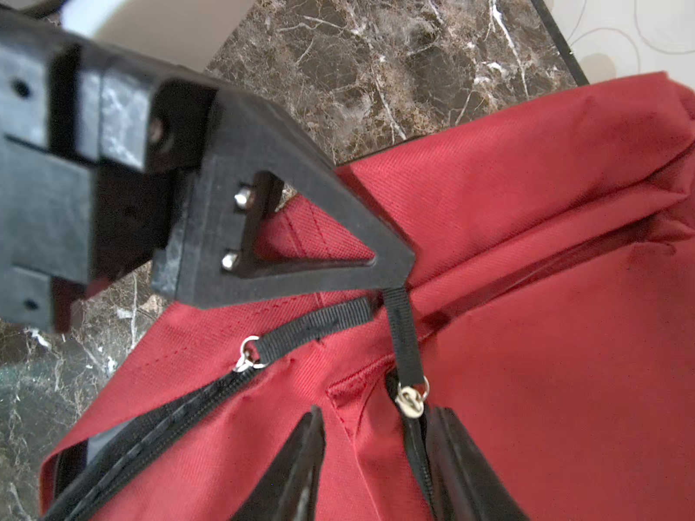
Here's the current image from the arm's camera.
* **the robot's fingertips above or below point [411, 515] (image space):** above
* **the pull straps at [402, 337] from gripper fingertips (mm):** 33
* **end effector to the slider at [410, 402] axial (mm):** 18
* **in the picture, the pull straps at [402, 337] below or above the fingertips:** above
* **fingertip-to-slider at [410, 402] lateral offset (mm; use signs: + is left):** -13
